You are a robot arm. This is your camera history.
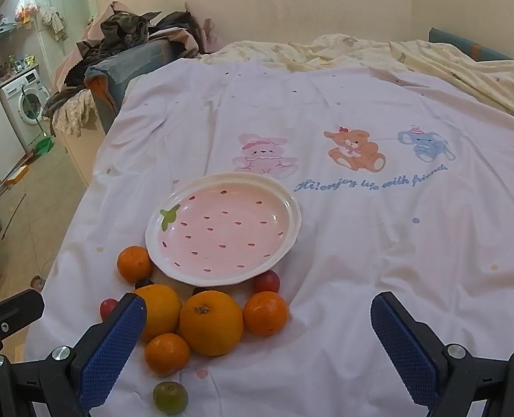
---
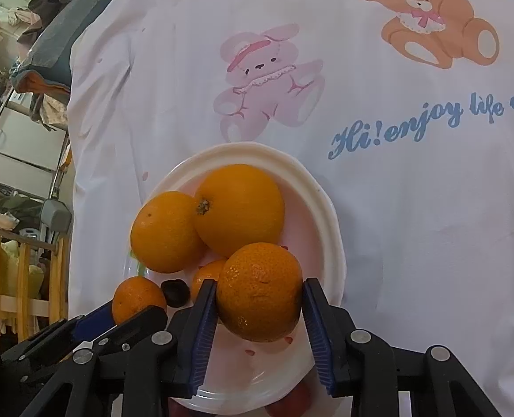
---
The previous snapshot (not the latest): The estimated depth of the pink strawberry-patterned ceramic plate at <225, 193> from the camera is 40.9 cm.
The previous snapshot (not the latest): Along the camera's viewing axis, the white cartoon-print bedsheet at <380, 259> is 29.3 cm out.
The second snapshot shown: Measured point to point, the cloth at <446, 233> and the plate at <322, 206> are 7.4 cm apart.
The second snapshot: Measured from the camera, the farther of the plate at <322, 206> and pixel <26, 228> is pixel <26, 228>.
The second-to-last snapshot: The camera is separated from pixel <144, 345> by 23.0 cm.
